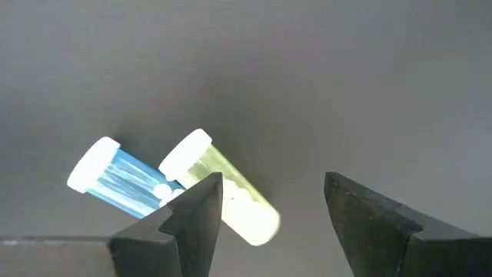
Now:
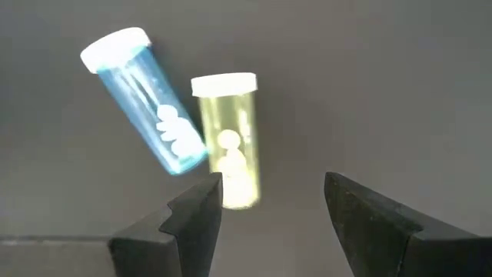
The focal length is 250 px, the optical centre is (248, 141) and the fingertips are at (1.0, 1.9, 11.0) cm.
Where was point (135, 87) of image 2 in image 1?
[123, 183]
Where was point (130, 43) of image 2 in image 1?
[104, 152]
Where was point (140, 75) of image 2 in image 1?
[122, 171]
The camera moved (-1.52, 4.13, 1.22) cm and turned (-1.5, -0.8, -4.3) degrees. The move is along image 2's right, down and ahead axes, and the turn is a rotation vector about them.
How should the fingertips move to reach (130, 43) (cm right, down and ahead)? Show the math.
Match in image 1: (104, 152)
Lens distortion: small
Corrected for the turn = (104, 152) rotated by (1.5, 0.8, 4.3) degrees = (108, 135)
Shift in y = 135 − 43 = 92 px
Pixels from centre = 135 − 141 = -6 px
Depth = (focal length × move down − pixels from centre × move ahead) / shift = (250 × 4.13 − (-6) × 1.22) / 92 = (1032.5 − (-7.32)) / 92 = 1039.82 / 92 = 11.3 cm
Right of the camera = (x − centre x) × depth / focal length = (130 − 248) × 11.3 / 250 = -5.3 cm
Down from the camera = (y − centre y) × depth / focal length = (43 − 141) × 11.3 / 250 = -4.4 cm
From the fingertips = (right, down, depth) − fingertips = (-5.3, -4.4, 11.3) − (1.0, 1.9, 11.0) = (-6.3, -6.3, 0.3) cm
Between the fingers? no
